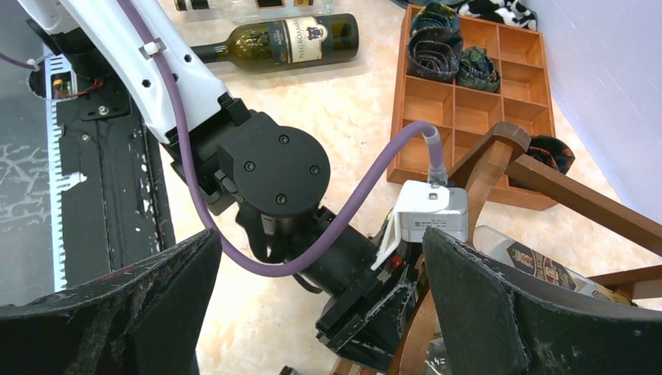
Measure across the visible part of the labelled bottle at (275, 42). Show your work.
Real span ≈ 7.2 cm
Endpoints: (273, 21), (278, 68)
Span in the image = √((278 − 273)² + (68 − 21)²) = 47 px
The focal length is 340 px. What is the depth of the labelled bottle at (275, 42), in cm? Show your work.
Distance = focal length × real span / span in the image = 340 × 7.2 / 47 = 52.1 cm
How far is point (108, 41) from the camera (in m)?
0.22
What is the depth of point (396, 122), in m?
0.54
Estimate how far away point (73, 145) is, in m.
0.49
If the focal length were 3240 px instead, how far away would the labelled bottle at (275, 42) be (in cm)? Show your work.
Distance = focal length × real span / span in the image = 3240 × 7.2 / 47 = 496.3 cm
